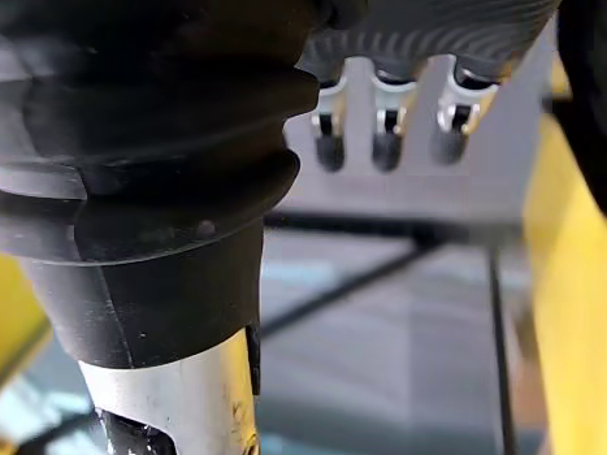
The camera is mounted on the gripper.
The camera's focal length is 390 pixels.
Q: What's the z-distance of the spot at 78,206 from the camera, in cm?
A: 5.8 centimeters
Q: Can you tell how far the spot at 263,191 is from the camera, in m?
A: 0.068 meters
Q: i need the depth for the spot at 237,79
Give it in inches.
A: 2.2 inches
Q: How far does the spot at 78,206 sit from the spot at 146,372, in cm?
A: 3.5 centimeters
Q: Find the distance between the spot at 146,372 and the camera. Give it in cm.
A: 7.7 centimeters
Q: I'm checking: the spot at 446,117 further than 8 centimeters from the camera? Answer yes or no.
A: yes
